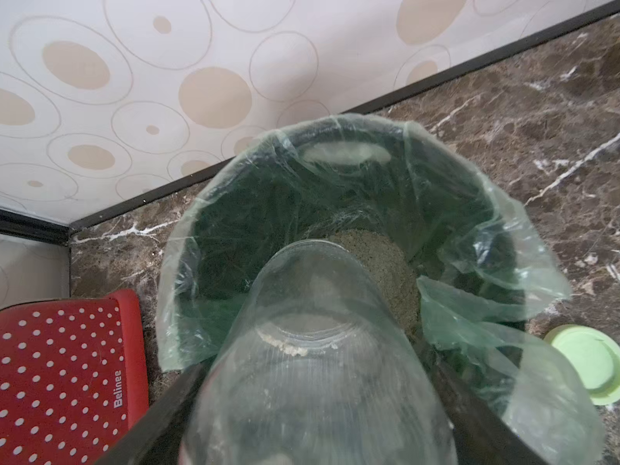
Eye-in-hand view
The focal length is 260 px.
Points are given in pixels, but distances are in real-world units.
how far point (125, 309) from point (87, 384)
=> ~103 millimetres
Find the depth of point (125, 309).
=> I'd say 415 millimetres.
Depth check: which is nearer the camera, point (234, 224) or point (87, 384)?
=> The nearer one is point (234, 224).
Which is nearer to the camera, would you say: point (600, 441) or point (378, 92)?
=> point (600, 441)
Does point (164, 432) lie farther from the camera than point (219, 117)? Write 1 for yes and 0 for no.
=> 0
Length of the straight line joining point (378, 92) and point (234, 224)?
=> Close to 397 millimetres.
